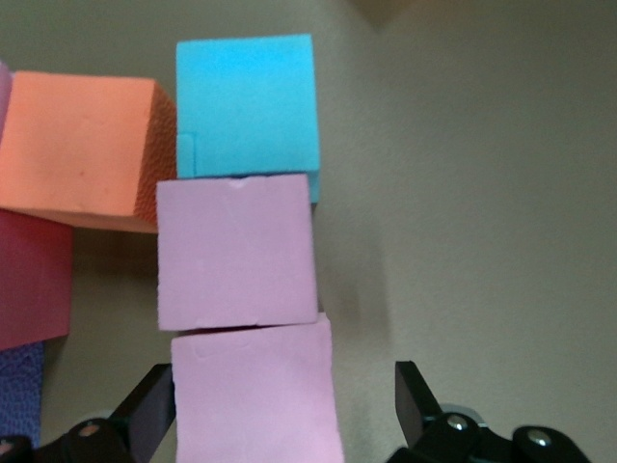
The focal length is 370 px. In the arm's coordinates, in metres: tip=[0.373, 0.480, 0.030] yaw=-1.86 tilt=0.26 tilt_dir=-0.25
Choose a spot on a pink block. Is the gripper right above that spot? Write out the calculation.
Pink block: at (255, 399)
Where the gripper would land: (286, 368)
Gap right in the picture ≈ -0.009 m
Gap up in the picture ≈ -0.005 m
Picture right, in the arm's axes = (cos(yaw), sin(yaw)) = (cos(-1.86), sin(-1.86)) = (-0.285, -0.958)
Picture up, in the arm's axes = (-sin(yaw), cos(yaw)) = (0.958, -0.285)
Move = gap right * picture right + gap up * picture up = -0.009 * (-0.285, -0.958) + (-0.005) * (0.958, -0.285) = (-0.002, 0.010) m
Goal = tip + move = (0.373, 0.480) + (-0.002, 0.010) = (0.371, 0.490) m
Distance to move = sqrt((-0.002)^2 + 0.010^2) = 0.010 m
Lined up (within 0.02 m)? 0.010 < 0.02, so yes
